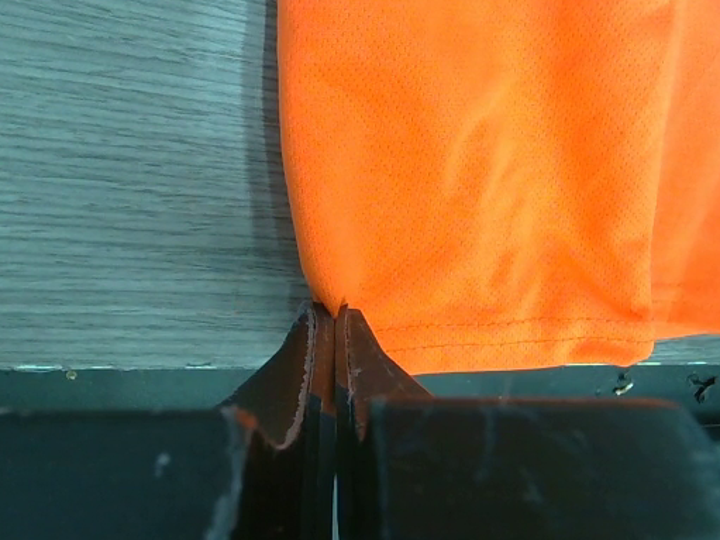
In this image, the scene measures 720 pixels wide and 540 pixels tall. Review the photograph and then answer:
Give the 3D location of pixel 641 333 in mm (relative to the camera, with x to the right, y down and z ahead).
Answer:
(92, 21, 183)

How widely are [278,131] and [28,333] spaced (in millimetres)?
81

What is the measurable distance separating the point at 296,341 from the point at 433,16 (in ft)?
0.285

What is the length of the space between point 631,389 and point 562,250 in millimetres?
116

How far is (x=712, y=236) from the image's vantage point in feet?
0.646

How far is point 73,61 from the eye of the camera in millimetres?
120

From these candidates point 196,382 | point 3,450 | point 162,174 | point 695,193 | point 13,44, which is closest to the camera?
point 3,450

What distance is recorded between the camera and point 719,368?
26.5 centimetres

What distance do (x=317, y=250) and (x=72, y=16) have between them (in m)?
0.076

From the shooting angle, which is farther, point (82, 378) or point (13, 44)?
point (82, 378)

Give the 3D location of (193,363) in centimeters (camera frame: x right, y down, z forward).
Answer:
(-4.7, 2.6, 15.6)

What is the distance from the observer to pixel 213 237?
146mm

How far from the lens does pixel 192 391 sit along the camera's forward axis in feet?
0.527

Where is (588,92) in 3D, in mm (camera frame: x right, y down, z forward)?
(64, -50, 155)

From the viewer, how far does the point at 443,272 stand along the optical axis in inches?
6.22

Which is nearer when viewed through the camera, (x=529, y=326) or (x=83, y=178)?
(x=83, y=178)

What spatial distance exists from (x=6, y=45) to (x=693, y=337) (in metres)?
0.247

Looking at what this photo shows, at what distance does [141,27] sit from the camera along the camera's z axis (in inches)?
4.81

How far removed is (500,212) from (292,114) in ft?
0.217

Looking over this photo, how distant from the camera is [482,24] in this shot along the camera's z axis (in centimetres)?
14.2

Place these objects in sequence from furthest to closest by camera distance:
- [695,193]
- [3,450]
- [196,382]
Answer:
[695,193] > [196,382] > [3,450]

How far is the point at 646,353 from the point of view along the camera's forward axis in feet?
0.609
